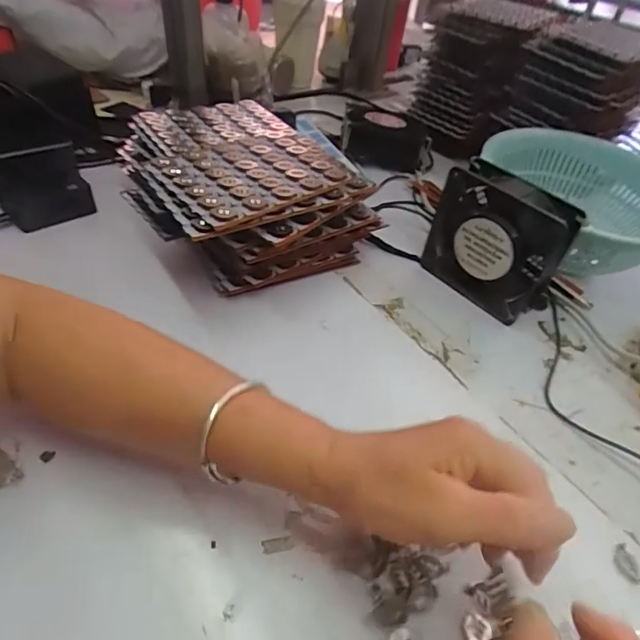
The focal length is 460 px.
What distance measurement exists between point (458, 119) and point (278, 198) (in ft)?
1.319

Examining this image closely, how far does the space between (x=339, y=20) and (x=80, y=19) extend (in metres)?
0.454

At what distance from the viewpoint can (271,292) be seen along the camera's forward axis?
44.8 cm

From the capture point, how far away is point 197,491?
293 mm

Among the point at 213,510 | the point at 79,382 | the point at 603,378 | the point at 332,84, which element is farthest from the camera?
the point at 332,84

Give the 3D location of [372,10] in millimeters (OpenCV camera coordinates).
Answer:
(90, -529, 787)

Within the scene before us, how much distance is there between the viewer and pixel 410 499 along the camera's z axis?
0.678ft

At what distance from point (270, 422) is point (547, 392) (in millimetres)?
269

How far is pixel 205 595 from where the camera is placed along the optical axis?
0.259 metres

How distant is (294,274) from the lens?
1.506 ft

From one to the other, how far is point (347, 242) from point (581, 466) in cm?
28.5

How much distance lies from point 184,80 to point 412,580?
0.684 metres

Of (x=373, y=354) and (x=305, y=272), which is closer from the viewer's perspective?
(x=373, y=354)

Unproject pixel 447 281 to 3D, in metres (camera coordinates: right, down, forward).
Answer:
(0.138, -0.041, 0.495)

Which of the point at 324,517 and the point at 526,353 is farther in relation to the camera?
the point at 526,353

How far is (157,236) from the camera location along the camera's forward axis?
488mm

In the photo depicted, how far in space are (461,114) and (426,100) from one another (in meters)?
0.063

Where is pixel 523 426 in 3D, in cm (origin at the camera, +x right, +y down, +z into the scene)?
(16.3, 8.5, 36.9)

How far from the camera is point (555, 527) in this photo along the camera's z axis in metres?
0.201

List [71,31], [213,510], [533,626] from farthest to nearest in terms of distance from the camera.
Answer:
[71,31] > [213,510] > [533,626]

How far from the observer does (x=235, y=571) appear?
27.1 cm

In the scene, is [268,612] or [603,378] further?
[603,378]

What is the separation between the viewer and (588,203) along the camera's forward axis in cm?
63.1
